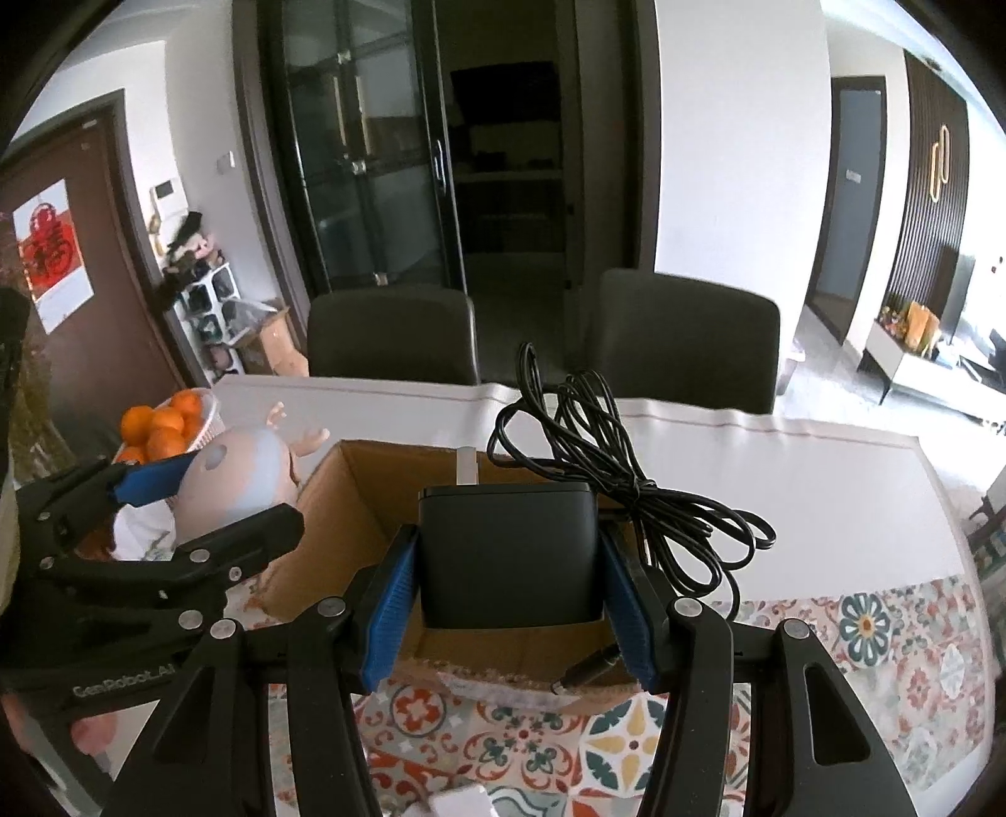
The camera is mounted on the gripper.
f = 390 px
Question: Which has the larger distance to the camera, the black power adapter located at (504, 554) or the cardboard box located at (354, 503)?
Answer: The cardboard box.

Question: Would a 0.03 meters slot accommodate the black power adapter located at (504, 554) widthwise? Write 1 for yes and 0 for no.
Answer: 0

